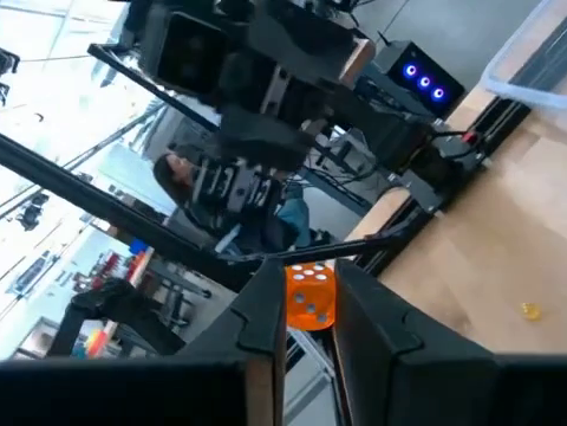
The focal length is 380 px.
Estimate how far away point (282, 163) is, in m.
0.26
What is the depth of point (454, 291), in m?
0.52
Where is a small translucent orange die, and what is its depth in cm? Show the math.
Position in the image: (310, 277)
Edges: (311, 264), (311, 330)
Apparent size = 330 - 264 = 66 px
Physical size: about 1.8 cm
Depth = focal length * physical size / apparent size = 380 * 1.8 / 66 = 10.4 cm
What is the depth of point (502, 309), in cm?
44.2
